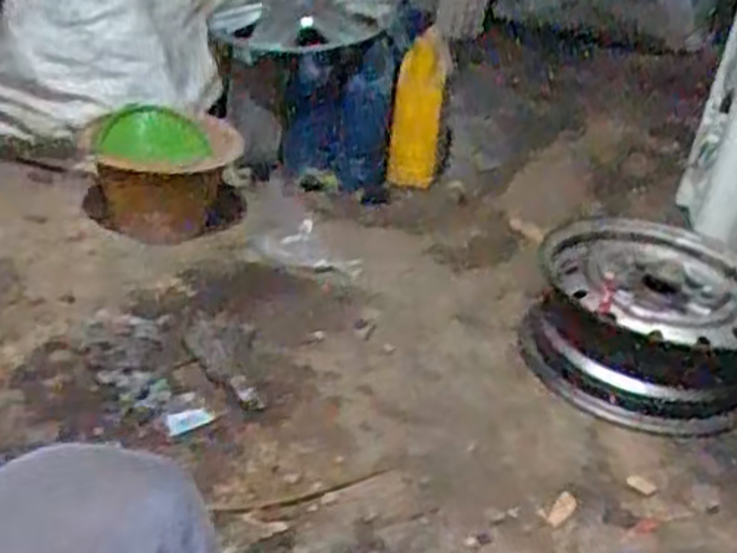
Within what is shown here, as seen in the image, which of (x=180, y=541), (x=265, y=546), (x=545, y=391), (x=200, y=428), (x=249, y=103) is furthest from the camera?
(x=249, y=103)

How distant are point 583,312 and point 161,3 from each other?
3.052ft

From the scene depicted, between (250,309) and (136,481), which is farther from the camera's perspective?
(250,309)

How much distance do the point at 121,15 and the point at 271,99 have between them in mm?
319

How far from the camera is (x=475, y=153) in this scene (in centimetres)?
187.3

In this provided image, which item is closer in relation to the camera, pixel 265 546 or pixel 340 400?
pixel 265 546

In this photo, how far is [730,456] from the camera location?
1.20 metres

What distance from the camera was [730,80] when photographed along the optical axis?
5.070ft

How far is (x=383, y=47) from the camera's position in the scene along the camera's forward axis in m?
1.60

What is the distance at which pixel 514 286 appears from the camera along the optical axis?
4.976 feet

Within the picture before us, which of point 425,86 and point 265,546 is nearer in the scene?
point 265,546

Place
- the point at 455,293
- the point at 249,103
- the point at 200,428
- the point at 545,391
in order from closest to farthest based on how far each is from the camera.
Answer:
the point at 200,428
the point at 545,391
the point at 455,293
the point at 249,103

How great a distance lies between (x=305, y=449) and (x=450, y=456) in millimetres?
184

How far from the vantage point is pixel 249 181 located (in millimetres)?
1775

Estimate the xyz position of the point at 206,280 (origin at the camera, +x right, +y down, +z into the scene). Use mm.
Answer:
(-256, 6, 1440)

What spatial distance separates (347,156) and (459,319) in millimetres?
509

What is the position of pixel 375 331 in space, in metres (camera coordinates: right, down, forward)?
(0.011, 0.082, 1.358)

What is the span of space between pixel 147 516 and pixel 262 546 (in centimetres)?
63.9

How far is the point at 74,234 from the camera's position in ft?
5.00

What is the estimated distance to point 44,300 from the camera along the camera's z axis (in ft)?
4.34

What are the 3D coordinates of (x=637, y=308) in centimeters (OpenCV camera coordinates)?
(36.5, 4.3, 124.4)

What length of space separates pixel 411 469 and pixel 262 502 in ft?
0.62

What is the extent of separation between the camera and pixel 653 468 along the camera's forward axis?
118.5 centimetres
